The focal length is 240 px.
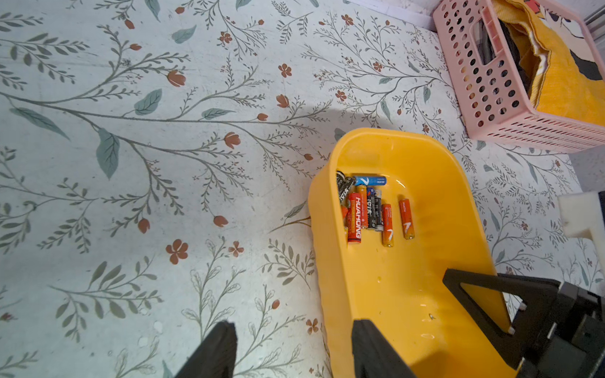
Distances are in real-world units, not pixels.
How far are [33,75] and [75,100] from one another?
33 millimetres

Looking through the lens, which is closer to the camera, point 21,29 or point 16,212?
point 16,212

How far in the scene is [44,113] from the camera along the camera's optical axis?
18.3 cm

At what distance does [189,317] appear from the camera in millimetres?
179

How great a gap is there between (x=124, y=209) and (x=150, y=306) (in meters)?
0.071

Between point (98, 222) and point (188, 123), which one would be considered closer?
point (98, 222)

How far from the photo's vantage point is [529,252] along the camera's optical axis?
0.343 m

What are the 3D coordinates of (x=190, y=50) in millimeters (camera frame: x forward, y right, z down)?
(242, -110, -127)

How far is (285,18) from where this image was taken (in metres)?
0.300

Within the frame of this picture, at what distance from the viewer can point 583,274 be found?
0.376 meters

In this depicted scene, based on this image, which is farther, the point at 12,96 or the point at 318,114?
the point at 318,114

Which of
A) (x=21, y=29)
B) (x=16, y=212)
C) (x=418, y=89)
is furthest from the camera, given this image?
(x=418, y=89)

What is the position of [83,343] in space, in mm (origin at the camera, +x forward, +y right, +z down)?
(154, -142, 94)

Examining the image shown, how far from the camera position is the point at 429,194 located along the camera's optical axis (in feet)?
0.854

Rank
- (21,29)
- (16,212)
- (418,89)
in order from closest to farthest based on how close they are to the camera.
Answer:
1. (16,212)
2. (21,29)
3. (418,89)

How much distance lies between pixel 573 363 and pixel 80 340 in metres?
0.318

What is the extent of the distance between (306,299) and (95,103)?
232 millimetres

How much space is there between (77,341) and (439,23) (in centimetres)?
58.3

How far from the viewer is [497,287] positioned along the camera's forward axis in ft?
0.644

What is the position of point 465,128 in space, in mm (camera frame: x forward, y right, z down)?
(370, 245, -85)

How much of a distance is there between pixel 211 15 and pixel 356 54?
18.1 cm

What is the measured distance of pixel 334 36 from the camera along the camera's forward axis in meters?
0.323

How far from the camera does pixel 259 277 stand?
0.206 meters
